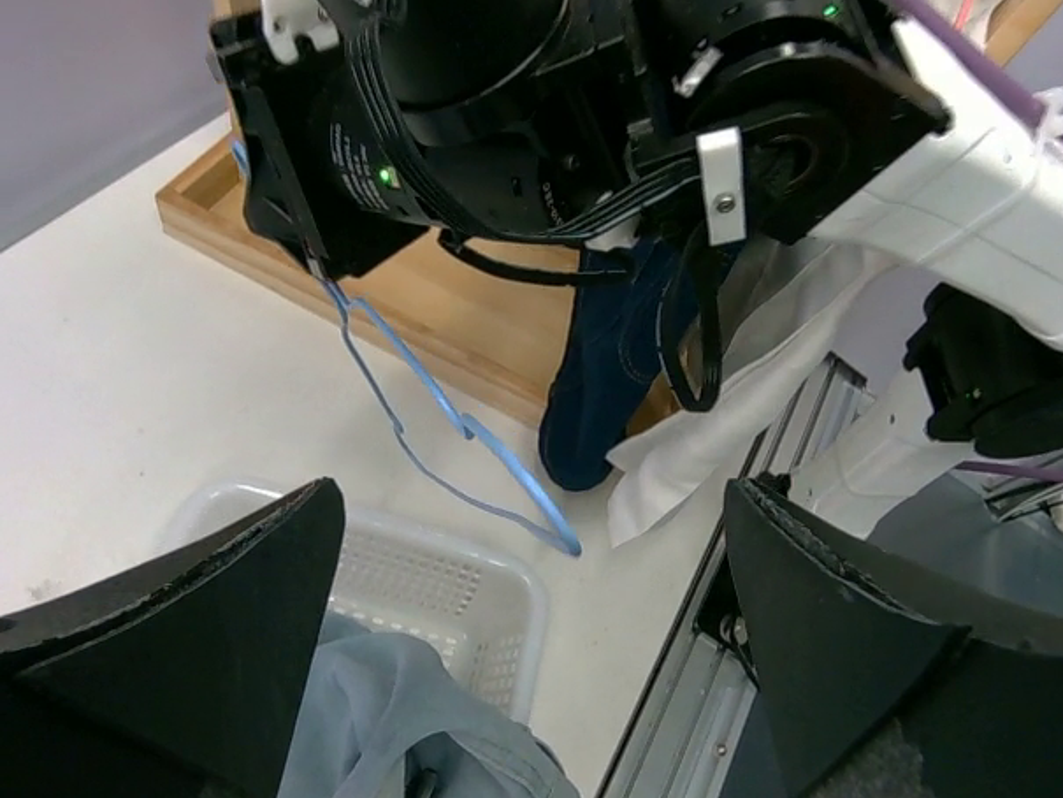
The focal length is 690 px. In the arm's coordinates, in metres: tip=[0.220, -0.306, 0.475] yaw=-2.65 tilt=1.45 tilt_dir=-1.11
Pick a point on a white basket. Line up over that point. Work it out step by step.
White basket: at (419, 582)
Spot straight below the gripper: (413, 680)
Gap right in the image ≈ 0.014 m
Gap up in the image ≈ 0.108 m
Image right, in the arm's axes = (cos(yaw), sin(yaw)) = (cos(-2.65), sin(-2.65)) = (-0.882, -0.472)
Image up, in the arm's axes = (-sin(yaw), cos(yaw)) = (0.472, -0.882)
Move = gap right × image right + gap up × image up = 0.014 × (-0.882, -0.472) + 0.108 × (0.472, -0.882) = (0.039, -0.102) m
Target = tip + move = (0.220, -0.306) + (0.039, -0.102) = (0.259, -0.408) m
Length of the move = √(0.039² + (-0.102)²) = 0.109 m
Lined up before moving (within 0.02 m)? 0.109 ≥ 0.02, so no
